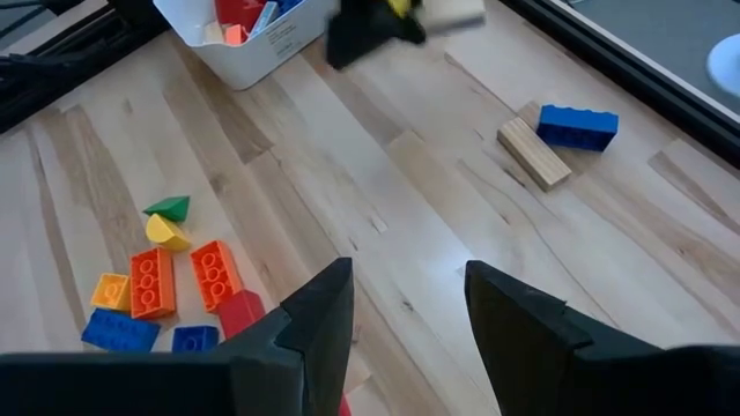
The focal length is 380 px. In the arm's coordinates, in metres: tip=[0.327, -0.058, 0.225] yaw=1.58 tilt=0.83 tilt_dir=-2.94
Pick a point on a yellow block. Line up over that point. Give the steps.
Yellow block: pixel (165, 235)
Where the gripper would land: (445, 351)
Offset right in the image ~ -0.261 m
Offset up in the image ~ 0.108 m
Image right, in the arm's axes = (cos(yaw), sin(yaw)) = (cos(1.58), sin(1.58)) = (-0.009, 1.000)
Image up, in the arm's axes = (-sin(yaw), cos(yaw)) = (-1.000, -0.009)
Move = offset right * image right + offset up * image up = -0.261 * (-0.009, 1.000) + 0.108 * (-1.000, -0.009) = (-0.106, -0.262) m
New position = tip + move = (0.327, -0.058) + (-0.106, -0.262) = (0.221, -0.320) m
Distance to move = sqrt((-0.106)**2 + (-0.262)**2) = 0.283 m
Lined up already (within 0.02 m)? 0.283 >= 0.02, so no
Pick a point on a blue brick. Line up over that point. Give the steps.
Blue brick: pixel (121, 334)
Where the gripper would land: (445, 351)
Offset right in the image ~ -0.293 m
Offset up in the image ~ 0.017 m
Image right, in the arm's axes = (cos(yaw), sin(yaw)) = (cos(1.58), sin(1.58)) = (-0.009, 1.000)
Image up, in the arm's axes = (-sin(yaw), cos(yaw)) = (-1.000, -0.009)
Move = offset right * image right + offset up * image up = -0.293 * (-0.009, 1.000) + 0.017 * (-1.000, -0.009) = (-0.014, -0.293) m
New position = tip + move = (0.327, -0.058) + (-0.014, -0.293) = (0.313, -0.351) m
Distance to move = sqrt((-0.014)**2 + (-0.293)**2) = 0.293 m
Lined up already (within 0.02 m)? 0.293 >= 0.02, so no
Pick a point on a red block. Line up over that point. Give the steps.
Red block: pixel (239, 311)
Where the gripper would land: (445, 351)
Offset right in the image ~ -0.172 m
Offset up in the image ~ 0.033 m
Image right, in the arm's axes = (cos(yaw), sin(yaw)) = (cos(1.58), sin(1.58)) = (-0.009, 1.000)
Image up, in the arm's axes = (-sin(yaw), cos(yaw)) = (-1.000, -0.009)
Move = offset right * image right + offset up * image up = -0.172 * (-0.009, 1.000) + 0.033 * (-1.000, -0.009) = (-0.031, -0.172) m
New position = tip + move = (0.327, -0.058) + (-0.031, -0.172) = (0.296, -0.230) m
Distance to move = sqrt((-0.031)**2 + (-0.172)**2) = 0.175 m
Lined up already (within 0.02 m)? 0.175 >= 0.02, so no
